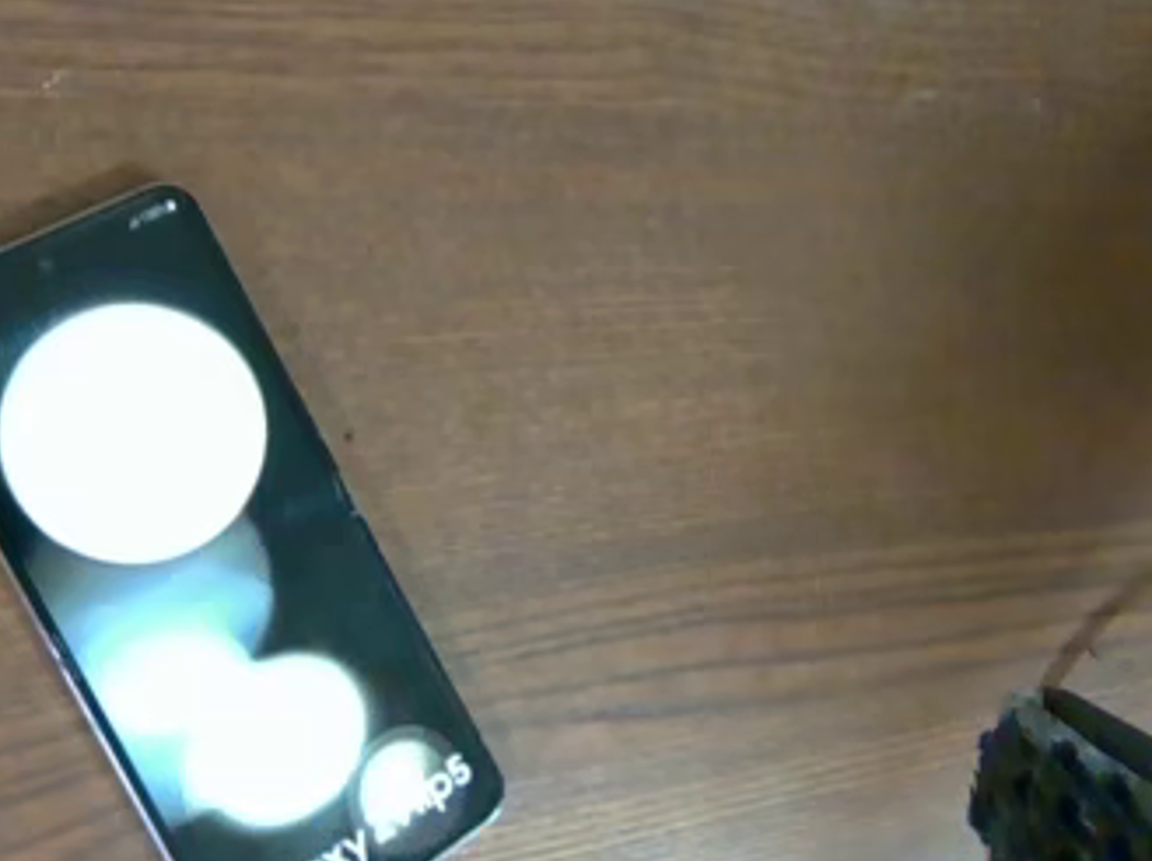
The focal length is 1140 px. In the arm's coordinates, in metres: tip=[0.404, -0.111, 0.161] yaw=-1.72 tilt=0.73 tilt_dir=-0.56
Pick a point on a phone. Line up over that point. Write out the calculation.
Phone: pixel (85, 355)
Where the gripper would land: (217, 636)
Offset right in the picture ≈ -0.031 m
Offset up in the picture ≈ 0.059 m
Picture right, in the arm's axes = (cos(yaw), sin(yaw)) = (cos(-1.72), sin(-1.72)) = (-0.149, -0.989)
Picture up, in the arm's axes = (-sin(yaw), cos(yaw)) = (0.989, -0.149)
Move = offset right × picture right + offset up × picture up = -0.031 × (-0.149, -0.989) + 0.059 × (0.989, -0.149) = (0.063, 0.022) m
New position = tip + move = (0.404, -0.111) + (0.063, 0.022) = (0.467, -0.089) m
Length of the move = √(0.063² + 0.022²) = 0.067 m
Lined up before the move (within 0.02 m)? 0.067 ≥ 0.02, so no
